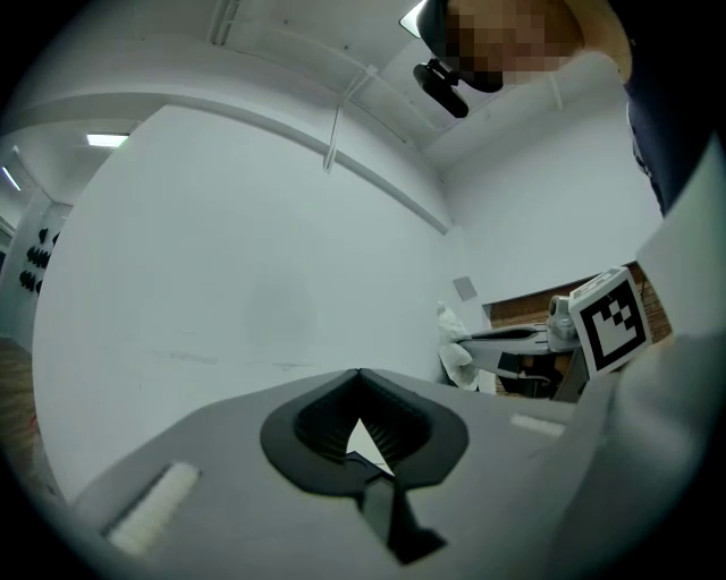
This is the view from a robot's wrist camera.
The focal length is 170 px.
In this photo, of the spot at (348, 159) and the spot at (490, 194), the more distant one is the spot at (490, 194).
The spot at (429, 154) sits 1.69 metres from the camera.
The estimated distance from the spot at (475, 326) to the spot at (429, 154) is 2.00 metres.
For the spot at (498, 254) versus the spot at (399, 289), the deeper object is the spot at (498, 254).
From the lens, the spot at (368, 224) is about 0.89 metres away.
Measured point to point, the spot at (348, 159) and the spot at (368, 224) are 0.45 metres apart.
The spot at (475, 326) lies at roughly 1.24 metres from the camera.
